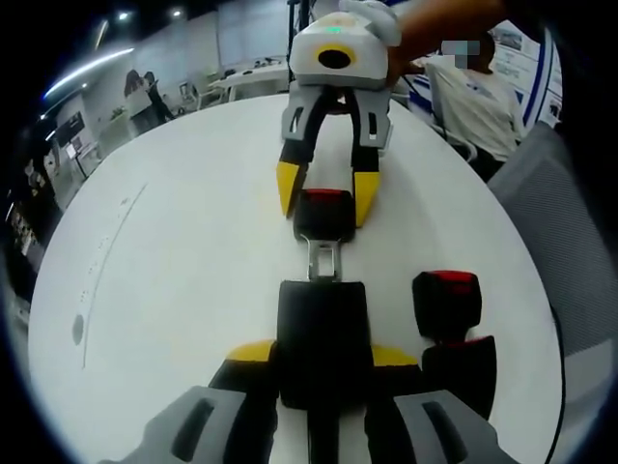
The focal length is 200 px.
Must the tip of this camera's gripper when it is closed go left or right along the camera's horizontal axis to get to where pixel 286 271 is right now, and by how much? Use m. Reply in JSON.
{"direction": "left", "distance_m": 0.028}

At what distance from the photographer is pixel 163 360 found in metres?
0.106

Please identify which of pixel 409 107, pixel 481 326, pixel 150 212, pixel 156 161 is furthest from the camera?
pixel 409 107

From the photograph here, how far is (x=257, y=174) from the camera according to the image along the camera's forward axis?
0.769ft

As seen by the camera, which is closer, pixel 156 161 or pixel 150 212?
pixel 150 212

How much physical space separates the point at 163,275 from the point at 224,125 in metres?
0.379

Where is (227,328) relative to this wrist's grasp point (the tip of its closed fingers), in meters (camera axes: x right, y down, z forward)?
(-0.067, -0.003, 0.012)

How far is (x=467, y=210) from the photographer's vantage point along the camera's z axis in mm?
211

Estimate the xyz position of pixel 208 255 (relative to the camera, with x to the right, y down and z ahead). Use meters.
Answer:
(-0.097, 0.006, 0.163)

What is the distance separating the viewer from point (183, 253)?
16.3 centimetres

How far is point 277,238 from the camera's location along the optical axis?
176mm

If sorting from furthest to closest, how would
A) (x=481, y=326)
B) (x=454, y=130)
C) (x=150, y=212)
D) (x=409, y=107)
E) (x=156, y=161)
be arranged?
1. (x=409, y=107)
2. (x=454, y=130)
3. (x=156, y=161)
4. (x=150, y=212)
5. (x=481, y=326)

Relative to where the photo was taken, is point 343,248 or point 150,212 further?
point 150,212

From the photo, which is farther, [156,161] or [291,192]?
[156,161]

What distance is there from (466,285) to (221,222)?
0.221m

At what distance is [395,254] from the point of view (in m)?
0.168

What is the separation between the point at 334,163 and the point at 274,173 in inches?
3.09

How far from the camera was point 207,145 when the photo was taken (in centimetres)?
30.1

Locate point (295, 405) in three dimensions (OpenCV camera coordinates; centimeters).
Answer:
(-1.1, 8.0, 8.2)

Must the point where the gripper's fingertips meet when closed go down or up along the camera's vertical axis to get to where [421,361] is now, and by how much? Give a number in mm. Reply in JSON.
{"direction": "down", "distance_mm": 20}

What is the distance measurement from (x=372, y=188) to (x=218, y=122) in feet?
1.463

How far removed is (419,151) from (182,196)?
0.374 metres

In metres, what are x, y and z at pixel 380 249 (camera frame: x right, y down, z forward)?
(0.055, 0.000, 0.171)

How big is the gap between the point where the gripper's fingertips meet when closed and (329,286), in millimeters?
37

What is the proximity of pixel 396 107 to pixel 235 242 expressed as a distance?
0.602 metres

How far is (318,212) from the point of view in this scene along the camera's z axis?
0.164 meters

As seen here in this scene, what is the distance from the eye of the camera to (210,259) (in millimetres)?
161
